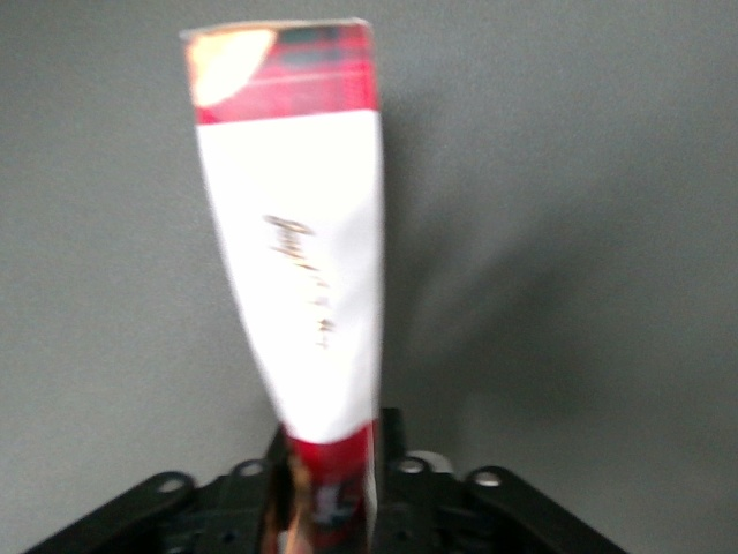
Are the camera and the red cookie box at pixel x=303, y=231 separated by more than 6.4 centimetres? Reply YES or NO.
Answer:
YES
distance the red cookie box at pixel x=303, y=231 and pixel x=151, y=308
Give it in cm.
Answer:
12.6
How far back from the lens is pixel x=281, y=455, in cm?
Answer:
12.6
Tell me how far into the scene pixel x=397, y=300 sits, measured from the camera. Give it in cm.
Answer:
19.1
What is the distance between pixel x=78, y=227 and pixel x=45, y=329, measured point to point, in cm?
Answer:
5.1
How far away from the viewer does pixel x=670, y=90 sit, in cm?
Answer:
16.8
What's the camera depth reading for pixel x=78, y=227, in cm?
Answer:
19.3
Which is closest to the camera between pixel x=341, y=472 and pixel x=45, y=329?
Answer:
pixel x=341, y=472
